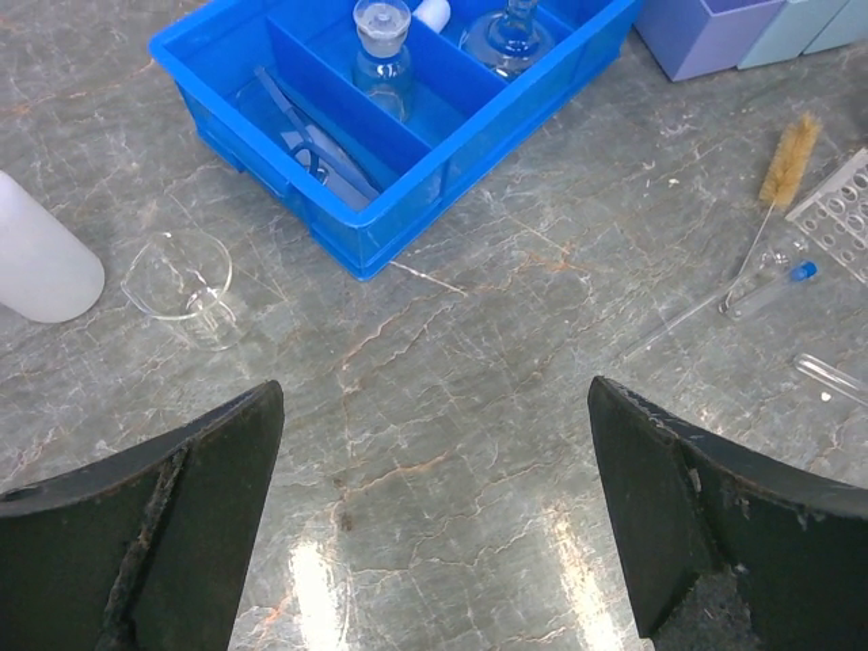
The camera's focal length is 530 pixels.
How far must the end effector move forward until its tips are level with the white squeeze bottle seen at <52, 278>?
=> ~0.147 m
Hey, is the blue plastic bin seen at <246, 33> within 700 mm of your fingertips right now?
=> yes
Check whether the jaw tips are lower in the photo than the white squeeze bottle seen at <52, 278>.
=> yes
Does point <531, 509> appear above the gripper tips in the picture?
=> no
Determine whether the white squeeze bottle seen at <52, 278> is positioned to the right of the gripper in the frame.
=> no
